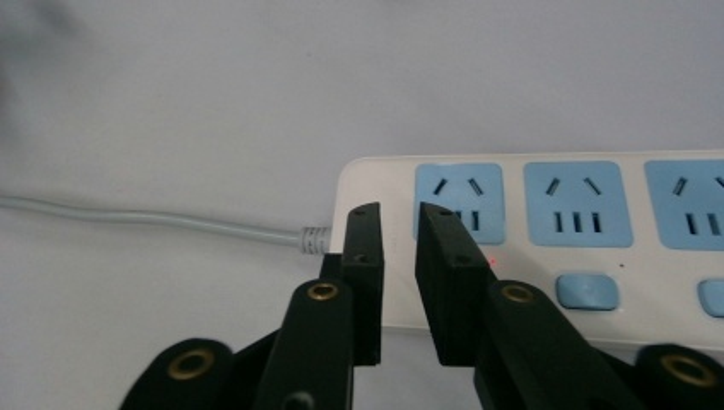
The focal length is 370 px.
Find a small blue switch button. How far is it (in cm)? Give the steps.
Pixel: (586, 291)
Edges: (588, 274), (588, 310)
Size in pixels = 310 - 274 = 36 px
Real size ≈ 1.2 cm
Distance = focal length × real size / size in pixels = 370 × 1.2 / 36 = 12.3 cm
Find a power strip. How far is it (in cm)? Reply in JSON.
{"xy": [595, 226], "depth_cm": 12.9}
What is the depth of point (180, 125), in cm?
22.9
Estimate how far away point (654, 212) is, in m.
0.127
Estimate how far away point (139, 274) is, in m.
0.194
